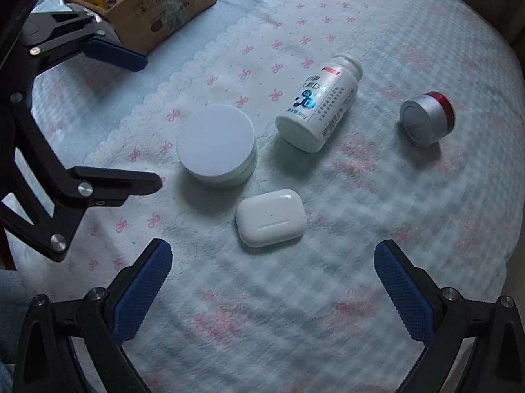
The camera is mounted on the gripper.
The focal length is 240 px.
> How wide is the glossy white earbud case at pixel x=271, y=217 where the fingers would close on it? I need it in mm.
57 mm
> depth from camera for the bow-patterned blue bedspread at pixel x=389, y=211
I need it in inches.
8.0 in
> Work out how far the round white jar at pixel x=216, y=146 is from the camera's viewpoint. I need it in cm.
18.6 cm
